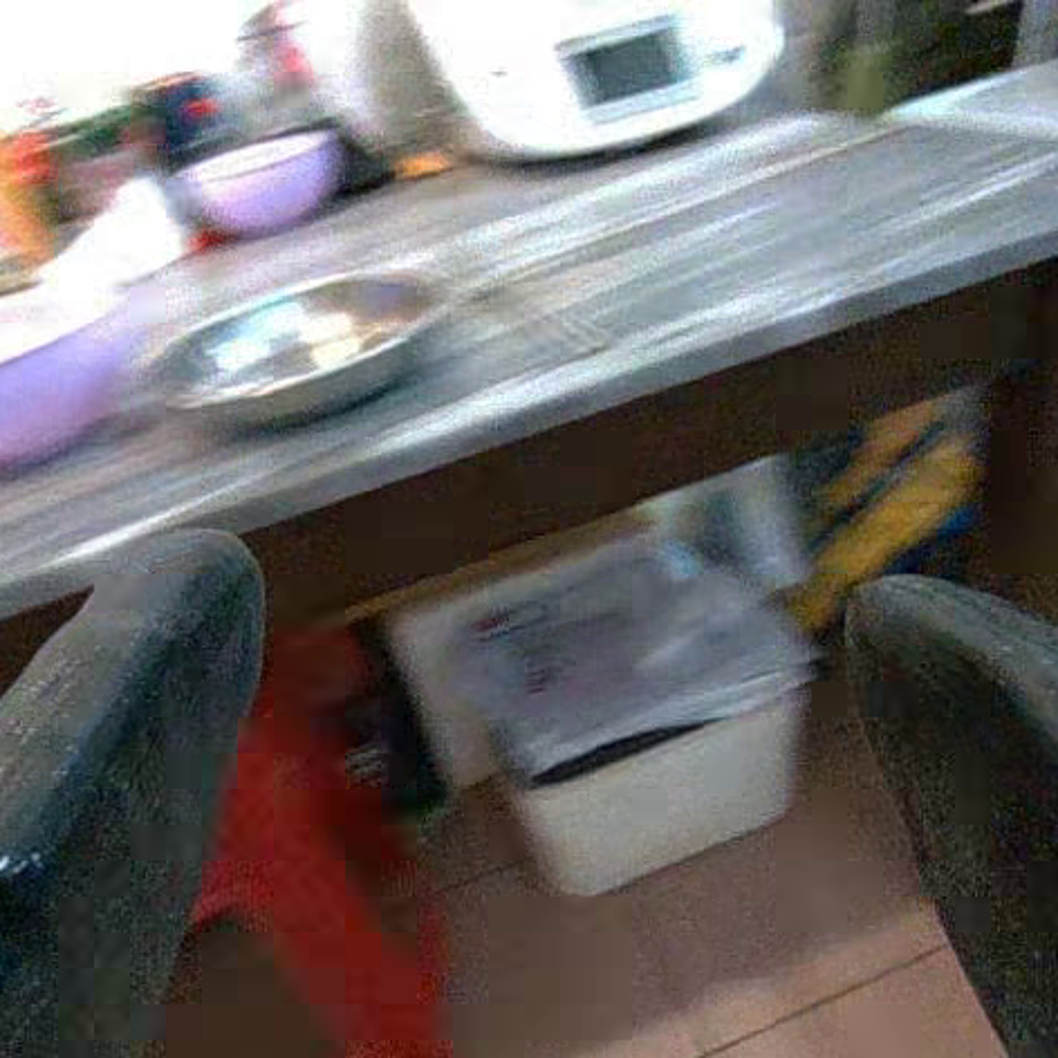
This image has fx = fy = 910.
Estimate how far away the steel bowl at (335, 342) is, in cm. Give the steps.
Physical size ≈ 14.7 cm
Edge pixels: (170, 391), (443, 311)
Size in the image = √((443 - 170)² + (391 - 311)²) = 284 px
Distance = focal length · physical size / size in the image = 910 · 14.7 / 284 = 47.1 cm
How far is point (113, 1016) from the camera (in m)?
0.067
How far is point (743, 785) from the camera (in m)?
1.007
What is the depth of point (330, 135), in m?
0.845
